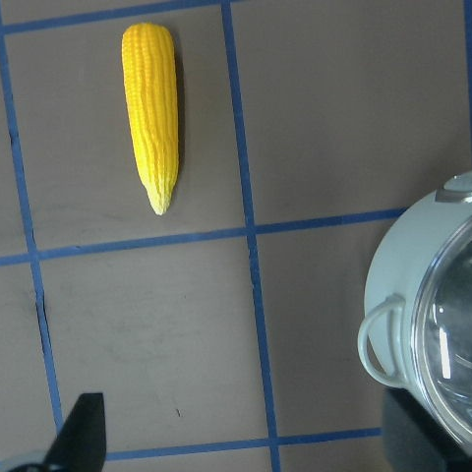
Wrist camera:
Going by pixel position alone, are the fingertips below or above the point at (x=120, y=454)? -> Above.
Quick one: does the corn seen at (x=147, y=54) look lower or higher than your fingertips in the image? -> Higher.
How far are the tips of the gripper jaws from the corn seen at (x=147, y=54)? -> 35.6cm.
